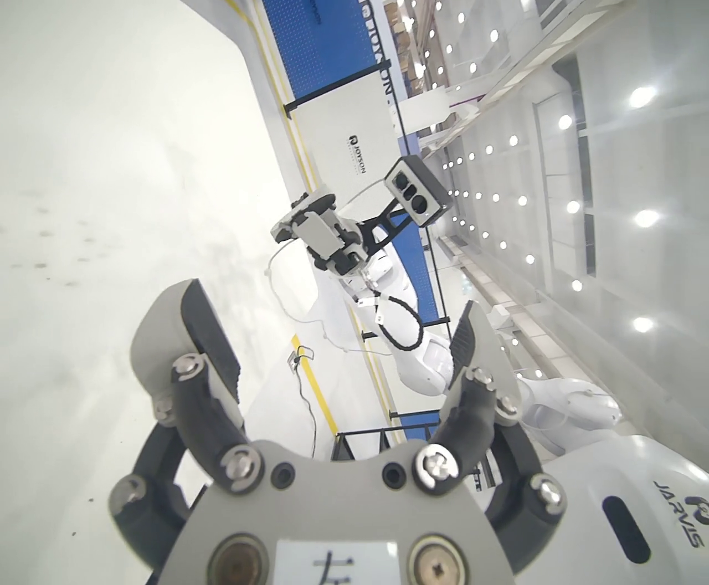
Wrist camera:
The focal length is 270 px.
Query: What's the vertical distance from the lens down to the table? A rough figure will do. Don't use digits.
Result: twenty-four centimetres
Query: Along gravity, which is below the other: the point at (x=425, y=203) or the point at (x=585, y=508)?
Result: the point at (x=425, y=203)
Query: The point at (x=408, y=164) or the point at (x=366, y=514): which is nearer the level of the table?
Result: the point at (x=366, y=514)
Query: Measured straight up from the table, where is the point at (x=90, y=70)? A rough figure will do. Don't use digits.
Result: zero centimetres
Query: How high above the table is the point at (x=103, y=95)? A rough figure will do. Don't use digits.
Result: zero centimetres
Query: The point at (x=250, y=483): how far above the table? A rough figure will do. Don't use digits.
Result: twenty centimetres
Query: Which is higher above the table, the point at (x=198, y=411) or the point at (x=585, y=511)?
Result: the point at (x=585, y=511)
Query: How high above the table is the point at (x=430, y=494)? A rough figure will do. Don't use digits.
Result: twenty-four centimetres
